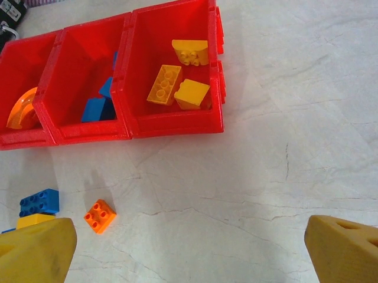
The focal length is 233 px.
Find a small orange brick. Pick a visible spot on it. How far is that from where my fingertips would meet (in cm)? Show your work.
Where the fingertips would meet: at (189, 229), depth ≈ 9.3 cm
Small orange brick: at (99, 215), depth ≈ 29.6 cm
Ahead = object depth − fingertip depth = 29.6 − 9.3 = 20.3 cm
Right of the fingertips ≈ -11.3 cm
Down from the fingertips ≈ 6.0 cm
Total distance = √(ahead² + right² + down²) = √(20.3² + (-11.3)² + 6.0²) = 24.0 cm
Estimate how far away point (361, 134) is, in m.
0.257
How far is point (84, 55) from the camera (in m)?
0.389
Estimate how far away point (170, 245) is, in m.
0.267
